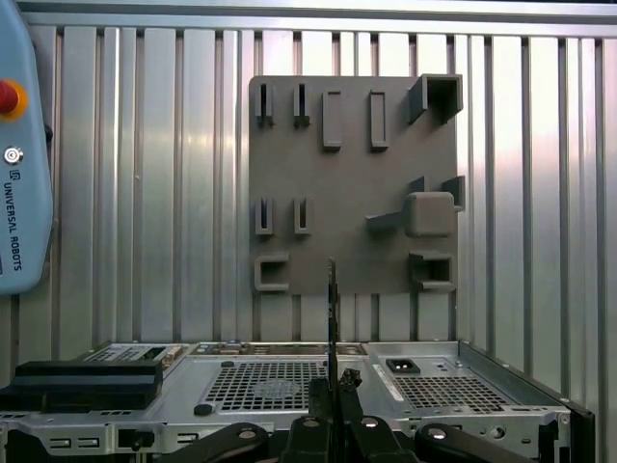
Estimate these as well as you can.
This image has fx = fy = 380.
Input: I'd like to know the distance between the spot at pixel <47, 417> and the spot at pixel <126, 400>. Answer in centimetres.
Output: 4.1
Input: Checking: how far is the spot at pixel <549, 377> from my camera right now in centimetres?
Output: 38.7
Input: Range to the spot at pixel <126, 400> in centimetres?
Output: 22.6
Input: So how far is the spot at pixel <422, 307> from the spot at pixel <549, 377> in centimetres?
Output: 15.2
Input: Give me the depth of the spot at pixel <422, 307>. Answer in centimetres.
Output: 38.4
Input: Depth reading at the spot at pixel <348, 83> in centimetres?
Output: 37.7
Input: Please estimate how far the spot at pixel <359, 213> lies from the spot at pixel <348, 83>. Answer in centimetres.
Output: 12.9
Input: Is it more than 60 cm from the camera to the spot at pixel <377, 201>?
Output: nope
